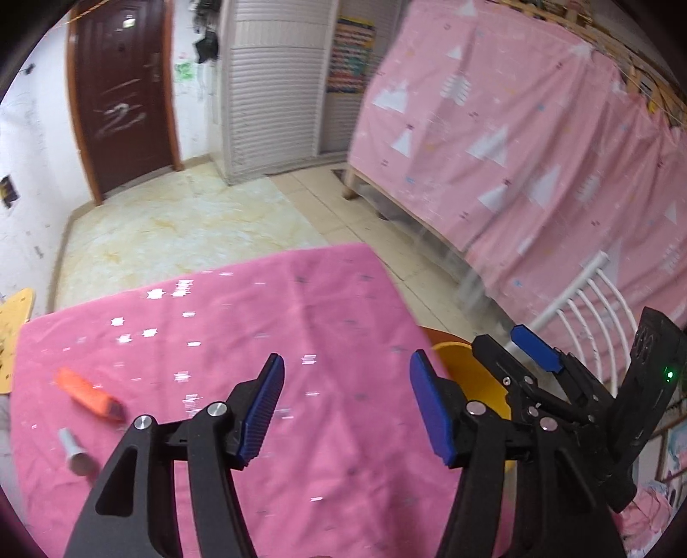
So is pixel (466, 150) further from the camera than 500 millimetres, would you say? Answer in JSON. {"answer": true}
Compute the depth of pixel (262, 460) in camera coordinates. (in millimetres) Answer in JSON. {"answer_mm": 176}
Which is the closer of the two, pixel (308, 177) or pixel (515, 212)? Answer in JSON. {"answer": "pixel (515, 212)"}
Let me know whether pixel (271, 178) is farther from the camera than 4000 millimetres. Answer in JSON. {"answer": false}
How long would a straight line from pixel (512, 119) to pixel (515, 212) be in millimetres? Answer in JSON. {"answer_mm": 436}
